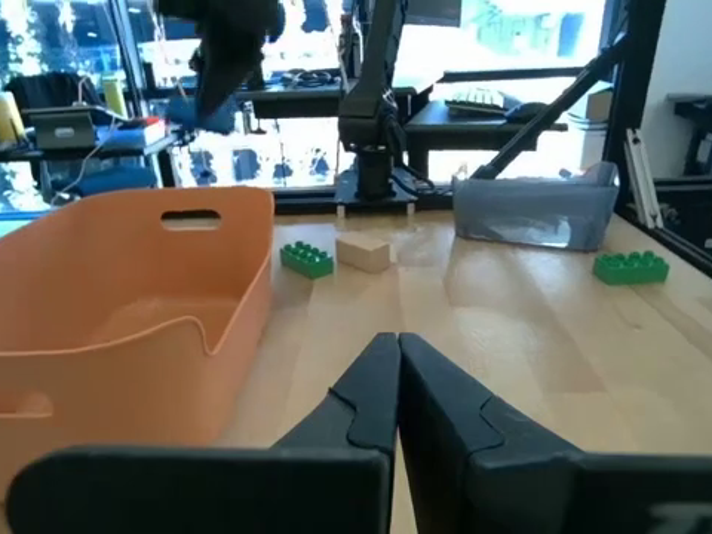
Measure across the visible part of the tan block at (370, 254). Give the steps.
True size ≈ 7.0 cm
Edge pixels: (337, 243), (390, 261)
Size in pixels = sqrt((390 - 337)^2 + (261 - 243)^2) = 56 px
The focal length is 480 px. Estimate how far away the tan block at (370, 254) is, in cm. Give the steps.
Depth = focal length * true size / size in pixels = 480 * 7.0 / 56 = 60.0 cm
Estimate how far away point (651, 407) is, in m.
0.342
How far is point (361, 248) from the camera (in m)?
0.566
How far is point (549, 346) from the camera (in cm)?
41.7
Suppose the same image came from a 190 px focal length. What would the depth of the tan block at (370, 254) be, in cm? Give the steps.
Depth = focal length * true size / size in pixels = 190 * 7.0 / 56 = 23.8 cm
